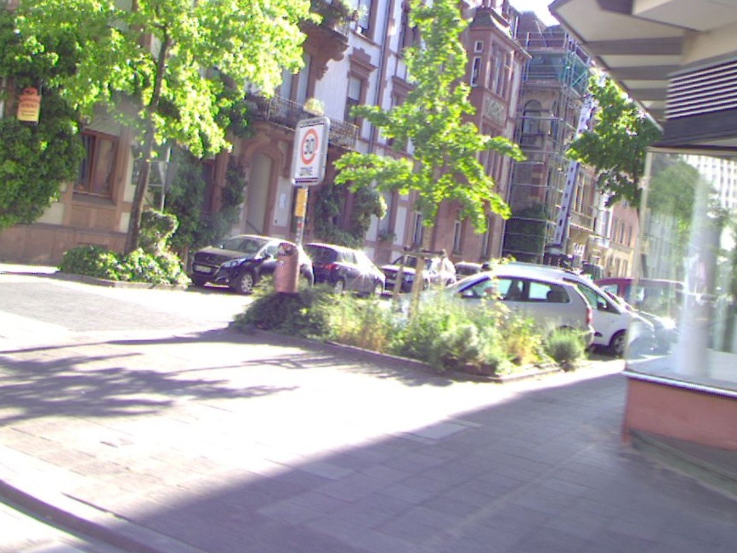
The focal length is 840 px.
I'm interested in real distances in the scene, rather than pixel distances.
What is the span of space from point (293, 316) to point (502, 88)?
31.9 meters

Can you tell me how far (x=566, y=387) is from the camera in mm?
11542

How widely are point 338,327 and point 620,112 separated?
20.3 m

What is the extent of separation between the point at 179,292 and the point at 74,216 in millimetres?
3687

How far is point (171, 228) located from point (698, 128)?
14.3 metres

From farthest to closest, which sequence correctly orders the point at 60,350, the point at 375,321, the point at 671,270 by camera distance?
the point at 671,270, the point at 375,321, the point at 60,350

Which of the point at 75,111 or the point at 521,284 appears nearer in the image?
the point at 521,284

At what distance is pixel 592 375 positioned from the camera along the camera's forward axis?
44.5 ft

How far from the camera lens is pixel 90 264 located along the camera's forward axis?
685 inches

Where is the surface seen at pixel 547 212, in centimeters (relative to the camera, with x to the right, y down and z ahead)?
(1142, -399, 5417)

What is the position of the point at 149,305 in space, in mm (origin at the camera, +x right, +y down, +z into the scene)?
(-3945, 485, 14929)

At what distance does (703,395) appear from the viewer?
290 inches

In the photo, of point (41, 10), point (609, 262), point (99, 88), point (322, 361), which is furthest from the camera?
point (609, 262)

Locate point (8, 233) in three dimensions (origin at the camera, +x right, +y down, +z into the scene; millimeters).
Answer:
(-8132, -934, 18543)

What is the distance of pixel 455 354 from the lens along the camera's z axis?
36.2 feet

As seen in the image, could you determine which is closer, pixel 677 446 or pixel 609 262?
pixel 677 446

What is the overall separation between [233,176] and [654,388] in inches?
767

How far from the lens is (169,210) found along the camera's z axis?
22996mm

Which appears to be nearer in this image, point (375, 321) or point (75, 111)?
point (375, 321)

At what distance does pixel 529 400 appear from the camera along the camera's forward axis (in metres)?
9.79

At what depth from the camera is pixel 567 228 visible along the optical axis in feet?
180

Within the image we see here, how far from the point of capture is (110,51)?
17.3m

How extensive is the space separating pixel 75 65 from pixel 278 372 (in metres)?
12.5
